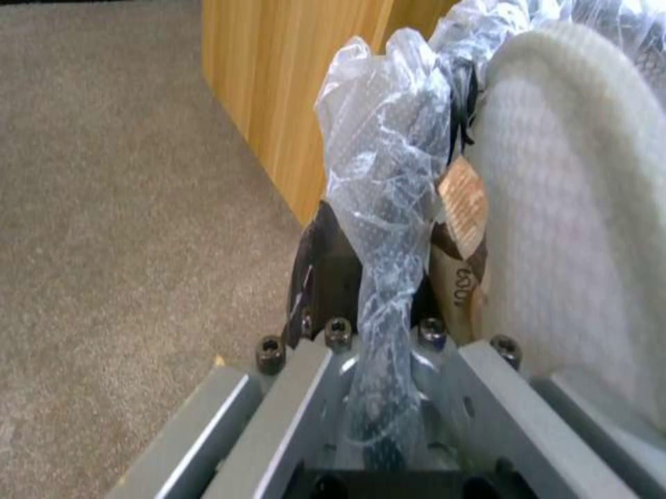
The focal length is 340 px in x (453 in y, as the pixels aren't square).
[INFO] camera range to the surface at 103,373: 383 mm
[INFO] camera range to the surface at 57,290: 414 mm
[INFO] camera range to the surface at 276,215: 580 mm
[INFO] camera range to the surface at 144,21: 754 mm
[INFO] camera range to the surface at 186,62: 720 mm
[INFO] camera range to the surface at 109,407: 369 mm
